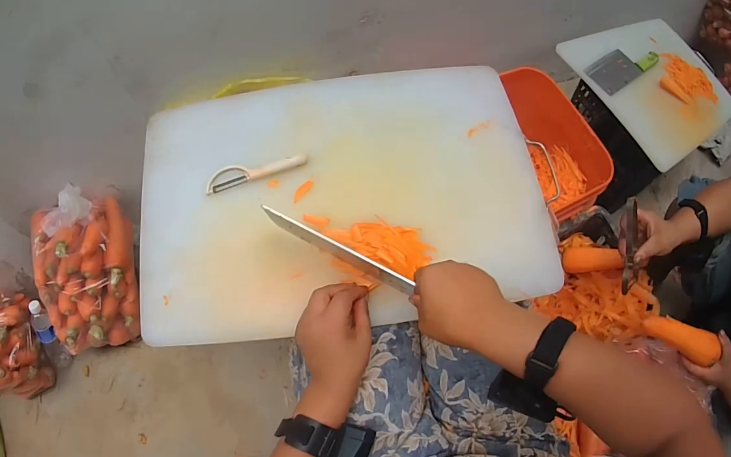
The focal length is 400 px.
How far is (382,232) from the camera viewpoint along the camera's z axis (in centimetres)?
48.0

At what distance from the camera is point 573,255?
0.68 m

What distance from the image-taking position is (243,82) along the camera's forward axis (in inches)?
28.61

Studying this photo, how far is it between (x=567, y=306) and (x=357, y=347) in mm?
463

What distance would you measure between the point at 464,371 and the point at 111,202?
79.8cm

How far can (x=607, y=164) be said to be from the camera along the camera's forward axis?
666 millimetres

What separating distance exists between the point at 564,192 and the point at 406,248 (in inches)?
18.73

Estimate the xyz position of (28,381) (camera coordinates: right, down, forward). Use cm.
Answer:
(-77.6, 36.5, 63.8)

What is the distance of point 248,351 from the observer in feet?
2.79

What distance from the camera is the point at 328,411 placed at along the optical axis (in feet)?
1.27

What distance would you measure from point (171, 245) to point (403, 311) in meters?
0.31

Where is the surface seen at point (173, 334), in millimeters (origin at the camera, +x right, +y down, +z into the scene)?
(-235, 132, 446)

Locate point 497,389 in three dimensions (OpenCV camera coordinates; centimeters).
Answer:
(12.5, 14.5, 33.3)

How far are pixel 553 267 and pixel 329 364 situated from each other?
314 millimetres

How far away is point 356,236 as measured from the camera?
484mm

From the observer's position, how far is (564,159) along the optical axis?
777mm

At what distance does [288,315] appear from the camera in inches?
18.01

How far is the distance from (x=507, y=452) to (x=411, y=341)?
0.613ft

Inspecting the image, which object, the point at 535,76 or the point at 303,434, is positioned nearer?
the point at 303,434
